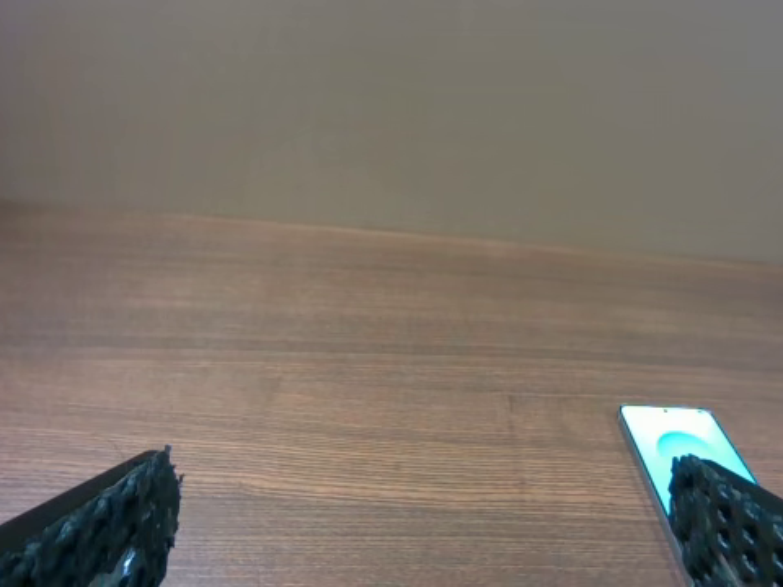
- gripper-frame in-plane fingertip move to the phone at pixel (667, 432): 15.9 centimeters to the right, 17.0 centimeters down
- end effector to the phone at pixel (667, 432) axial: 21.1 centimeters
